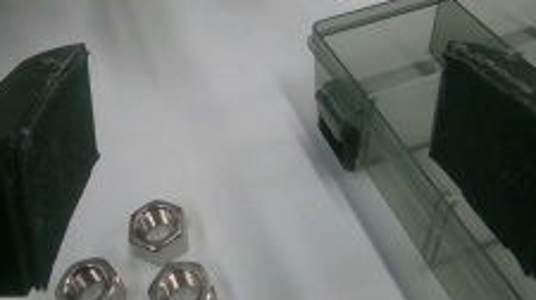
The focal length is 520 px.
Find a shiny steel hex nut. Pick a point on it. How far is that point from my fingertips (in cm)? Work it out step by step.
Where the fingertips would meet: pixel (268, 122), depth ≈ 11.2 cm
Shiny steel hex nut: pixel (160, 244), depth ≈ 18.9 cm
Ahead = object depth - fingertip depth = 18.9 - 11.2 = 7.7 cm
Right of the fingertips ≈ -3.3 cm
Down from the fingertips ≈ 4.9 cm
Distance = √(ahead² + right² + down²) = √(7.7² + (-3.3)² + 4.9²) = 9.7 cm
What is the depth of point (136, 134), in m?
0.245
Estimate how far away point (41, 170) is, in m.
0.077
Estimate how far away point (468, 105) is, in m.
0.093
